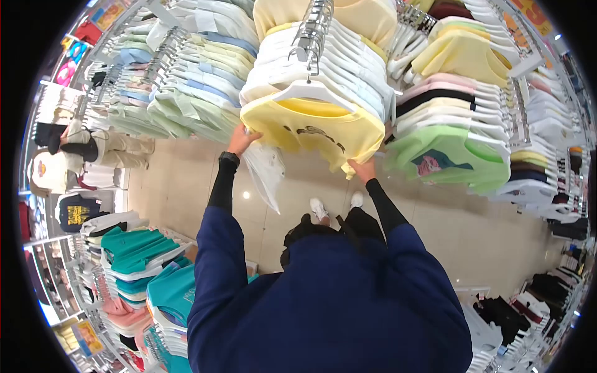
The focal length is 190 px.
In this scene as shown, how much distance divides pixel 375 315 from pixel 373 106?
451 mm

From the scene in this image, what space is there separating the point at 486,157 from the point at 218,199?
2.669 feet

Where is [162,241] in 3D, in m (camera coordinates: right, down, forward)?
(-1.041, 0.334, 0.993)

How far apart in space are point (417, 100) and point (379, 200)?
1.150 feet

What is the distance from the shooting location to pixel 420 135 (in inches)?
18.51

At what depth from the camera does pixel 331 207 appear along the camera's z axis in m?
1.48

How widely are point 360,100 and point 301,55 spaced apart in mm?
200

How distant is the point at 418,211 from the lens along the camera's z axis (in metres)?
1.42

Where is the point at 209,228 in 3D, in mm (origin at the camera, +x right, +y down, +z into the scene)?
(-230, 78, 377)

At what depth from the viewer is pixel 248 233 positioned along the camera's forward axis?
1585mm

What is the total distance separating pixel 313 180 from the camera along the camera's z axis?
1.52 meters

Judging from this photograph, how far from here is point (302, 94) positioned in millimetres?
371

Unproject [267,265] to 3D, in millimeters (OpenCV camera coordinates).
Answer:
(-390, 632, 1550)

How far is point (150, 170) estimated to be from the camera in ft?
5.70

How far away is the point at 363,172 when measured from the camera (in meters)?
0.56

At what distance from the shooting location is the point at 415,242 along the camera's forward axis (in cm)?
40.6

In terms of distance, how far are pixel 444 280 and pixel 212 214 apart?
1.689 feet

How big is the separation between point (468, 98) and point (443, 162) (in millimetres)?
298
